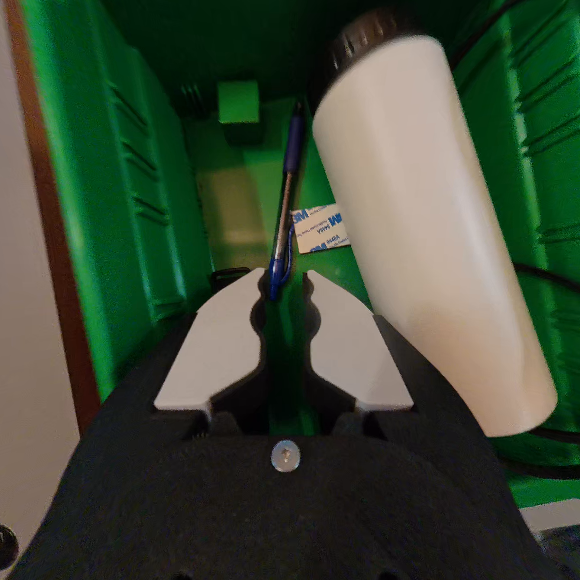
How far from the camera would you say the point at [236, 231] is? About 176 millimeters
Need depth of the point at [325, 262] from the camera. About 178 millimeters
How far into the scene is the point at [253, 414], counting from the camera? About 164 millimeters
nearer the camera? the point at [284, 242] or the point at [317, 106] The point at [317, 106]
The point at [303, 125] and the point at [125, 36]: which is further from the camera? The point at [303, 125]
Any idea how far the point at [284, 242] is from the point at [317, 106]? About 78 millimeters
